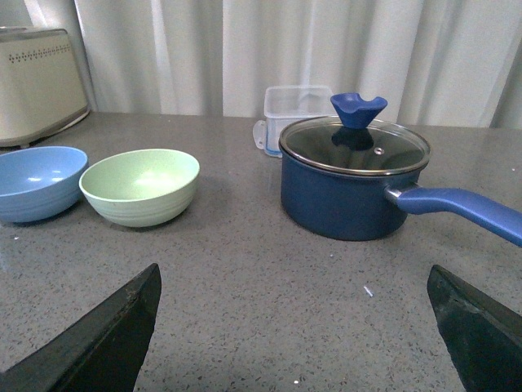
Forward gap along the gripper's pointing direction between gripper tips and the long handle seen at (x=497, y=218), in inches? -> approx. 4.7 inches
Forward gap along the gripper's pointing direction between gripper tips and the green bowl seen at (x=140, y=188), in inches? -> approx. 12.1 inches
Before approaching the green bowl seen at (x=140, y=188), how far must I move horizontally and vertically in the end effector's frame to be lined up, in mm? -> left 171 millimetres; down 134 millimetres
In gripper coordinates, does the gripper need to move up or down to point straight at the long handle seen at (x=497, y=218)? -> down
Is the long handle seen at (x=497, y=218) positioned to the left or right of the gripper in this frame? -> right
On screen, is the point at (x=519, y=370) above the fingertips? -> no
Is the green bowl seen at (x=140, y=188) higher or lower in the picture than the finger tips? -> higher
